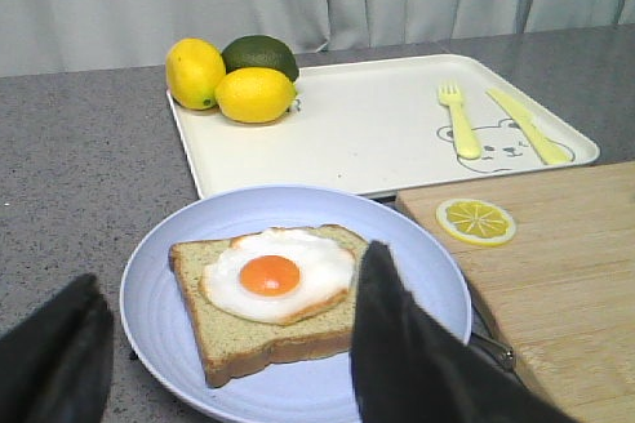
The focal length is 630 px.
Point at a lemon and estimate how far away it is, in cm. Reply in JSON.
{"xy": [196, 70], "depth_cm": 65.0}
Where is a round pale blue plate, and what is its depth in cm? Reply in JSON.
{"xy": [302, 399], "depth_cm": 37.3}
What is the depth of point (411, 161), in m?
0.605
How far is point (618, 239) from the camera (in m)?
0.482
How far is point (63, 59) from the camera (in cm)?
76.5
